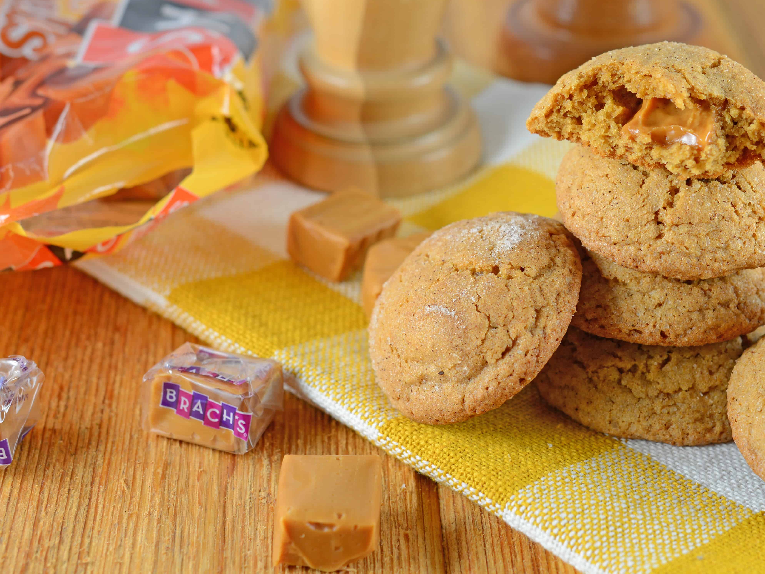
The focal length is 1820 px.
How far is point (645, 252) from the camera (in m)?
0.346
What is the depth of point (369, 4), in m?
0.424
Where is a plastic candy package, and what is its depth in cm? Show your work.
Location: (212, 397)
Edges: (141, 396), (281, 399)
Span in pixels = √((281 - 141)² + (399 - 396)²) = 140 px
Physical span ≈ 2.7 cm
Distance from the camera = focal length · physical span / span in pixels = 1820 · 2.7 / 140 = 35.1 cm
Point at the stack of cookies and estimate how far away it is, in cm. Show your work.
Location: (669, 234)
Edges: (648, 439), (683, 47)
Span in pixels = √((683 - 648)² + (439 - 47)²) = 394 px
Physical span ≈ 7.6 cm
Distance from the camera = focal length · physical span / span in pixels = 1820 · 7.6 / 394 = 35.1 cm
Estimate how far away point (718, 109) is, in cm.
34.5
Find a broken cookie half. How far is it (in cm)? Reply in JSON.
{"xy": [672, 113], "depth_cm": 34.8}
